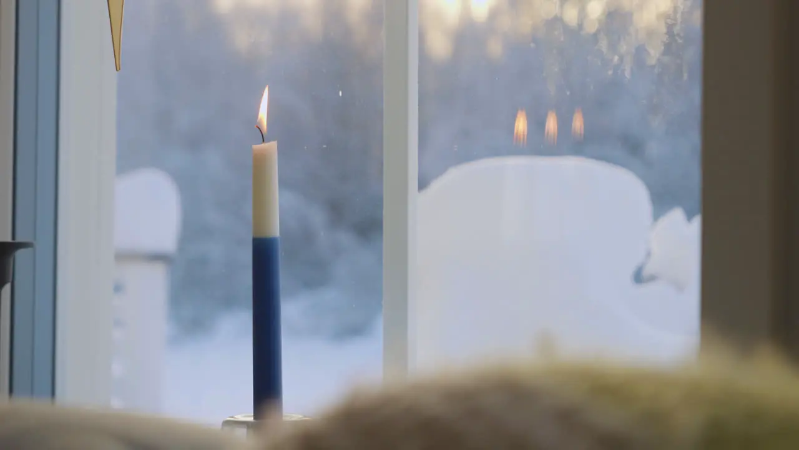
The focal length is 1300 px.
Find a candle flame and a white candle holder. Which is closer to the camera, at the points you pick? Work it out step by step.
Candle flame: at (263, 111), depth: about 117.6 cm
White candle holder: at (251, 423), depth: about 93.7 cm
Comparison: 93.7 < 117.6
Closer: white candle holder
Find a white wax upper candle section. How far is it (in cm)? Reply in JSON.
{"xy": [265, 190], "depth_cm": 102.2}
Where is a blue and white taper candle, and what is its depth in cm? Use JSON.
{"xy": [264, 274], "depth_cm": 98.0}
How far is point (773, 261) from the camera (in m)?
1.53
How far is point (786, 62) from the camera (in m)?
1.53
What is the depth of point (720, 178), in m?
1.57
